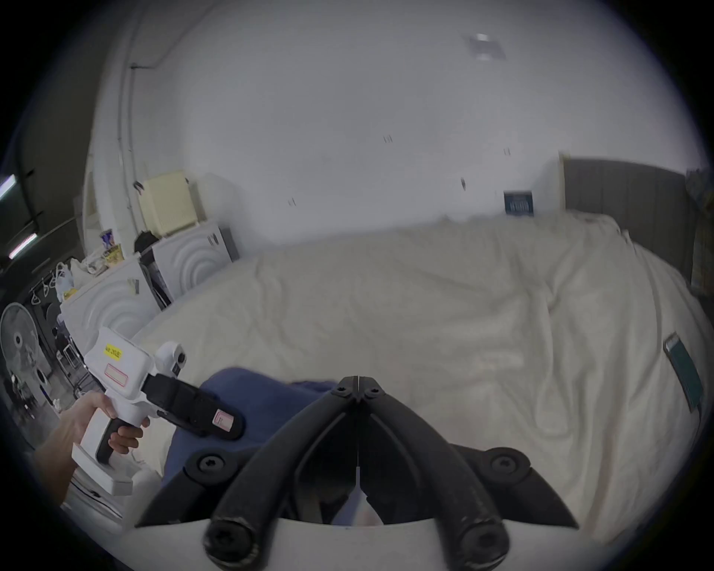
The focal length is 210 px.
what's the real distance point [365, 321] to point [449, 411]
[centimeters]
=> Around 21.7 centimetres, point to point.
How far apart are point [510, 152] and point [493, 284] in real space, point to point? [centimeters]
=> I'd say 92.1 centimetres.
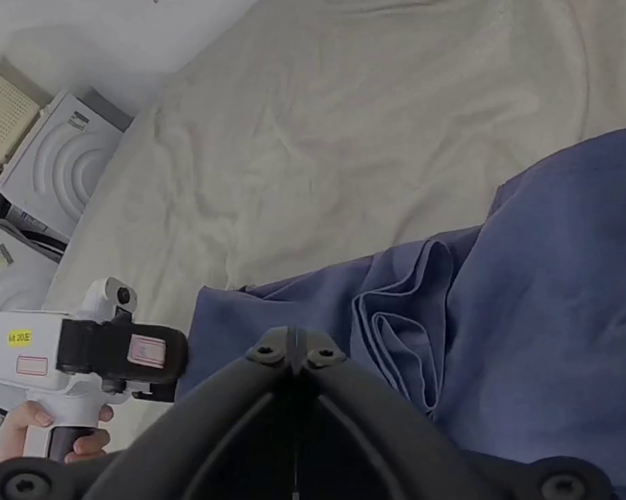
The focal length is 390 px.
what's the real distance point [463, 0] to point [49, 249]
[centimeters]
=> Around 147.7 centimetres, point to point.
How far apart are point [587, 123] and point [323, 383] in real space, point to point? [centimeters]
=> I'd say 21.7 centimetres.
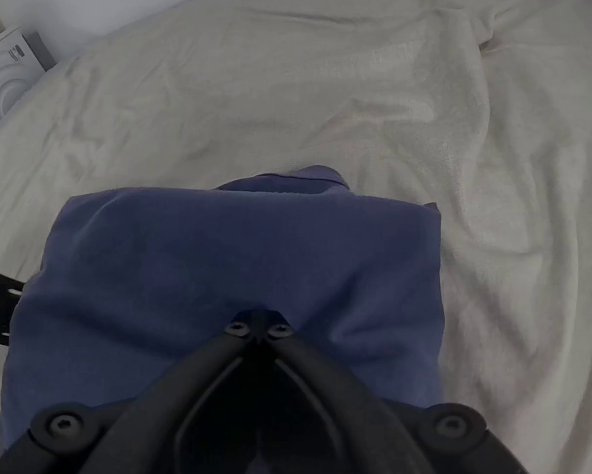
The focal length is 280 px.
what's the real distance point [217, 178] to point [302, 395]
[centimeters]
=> Around 15.1 centimetres, point to point.
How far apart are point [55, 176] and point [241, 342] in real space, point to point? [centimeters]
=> I'd say 31.4 centimetres.
